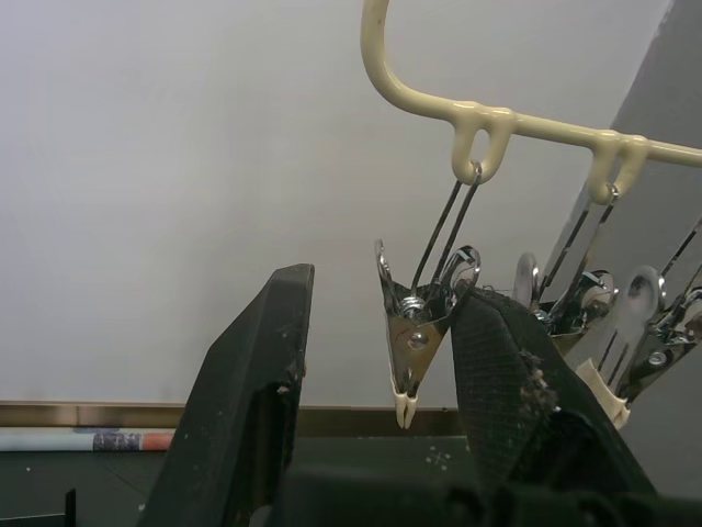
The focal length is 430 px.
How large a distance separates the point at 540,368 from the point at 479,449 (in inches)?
0.76

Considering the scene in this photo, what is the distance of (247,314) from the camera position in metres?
0.078

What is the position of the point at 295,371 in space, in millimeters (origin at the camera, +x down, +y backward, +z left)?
(16, -65, 8)

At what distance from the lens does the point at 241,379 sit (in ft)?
0.209

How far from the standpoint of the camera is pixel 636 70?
0.686 m

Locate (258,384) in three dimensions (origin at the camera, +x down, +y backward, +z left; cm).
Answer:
(1.7, -6.2, 1.3)

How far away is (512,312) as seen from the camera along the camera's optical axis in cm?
8.0

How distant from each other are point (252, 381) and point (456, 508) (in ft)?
0.105

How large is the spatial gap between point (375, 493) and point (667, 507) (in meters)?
0.035

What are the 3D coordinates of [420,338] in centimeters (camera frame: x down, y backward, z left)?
(1.9, -10.9, -1.7)

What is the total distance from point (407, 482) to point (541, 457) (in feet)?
0.088

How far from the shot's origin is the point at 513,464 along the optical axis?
0.215 ft

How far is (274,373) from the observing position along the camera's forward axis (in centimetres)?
6.4

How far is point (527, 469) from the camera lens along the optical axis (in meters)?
0.064

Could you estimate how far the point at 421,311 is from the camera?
0.348ft

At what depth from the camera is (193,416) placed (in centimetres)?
6.0
